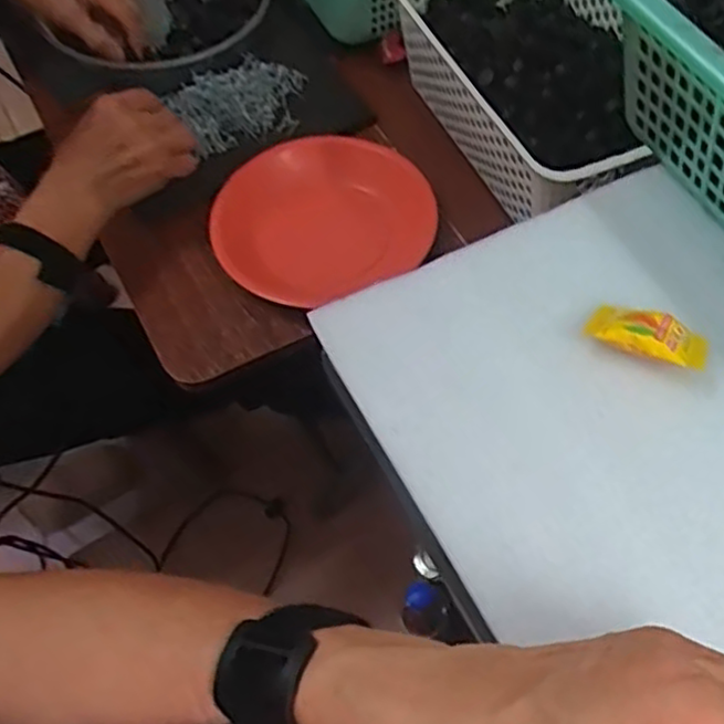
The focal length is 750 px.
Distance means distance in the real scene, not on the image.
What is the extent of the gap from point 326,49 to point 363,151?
0.656 ft

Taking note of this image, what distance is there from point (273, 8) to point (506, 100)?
324 millimetres

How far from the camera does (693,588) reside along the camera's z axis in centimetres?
29.7

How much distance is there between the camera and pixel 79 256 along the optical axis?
71.6cm

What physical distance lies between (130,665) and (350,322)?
189mm

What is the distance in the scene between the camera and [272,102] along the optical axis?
0.834m

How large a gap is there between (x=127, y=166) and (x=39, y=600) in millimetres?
466

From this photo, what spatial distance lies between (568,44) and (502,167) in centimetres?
17.8

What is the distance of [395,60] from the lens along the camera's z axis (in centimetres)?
86.9

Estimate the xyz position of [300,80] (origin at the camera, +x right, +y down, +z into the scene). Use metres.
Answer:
(-0.055, -0.285, 0.850)

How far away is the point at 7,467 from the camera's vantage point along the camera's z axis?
2.928 ft

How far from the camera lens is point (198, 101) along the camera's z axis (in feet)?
2.701

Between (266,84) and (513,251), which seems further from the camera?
(266,84)

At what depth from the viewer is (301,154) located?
2.501 ft

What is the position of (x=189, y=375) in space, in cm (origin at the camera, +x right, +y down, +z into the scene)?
(-13.8, 1.5, 66.4)

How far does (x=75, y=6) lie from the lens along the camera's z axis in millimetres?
830

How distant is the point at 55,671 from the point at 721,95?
38.1 cm

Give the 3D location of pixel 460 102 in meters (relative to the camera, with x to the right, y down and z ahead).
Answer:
(0.094, -0.229, 0.710)

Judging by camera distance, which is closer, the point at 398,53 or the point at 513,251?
the point at 513,251

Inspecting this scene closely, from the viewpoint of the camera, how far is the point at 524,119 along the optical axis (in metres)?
0.669
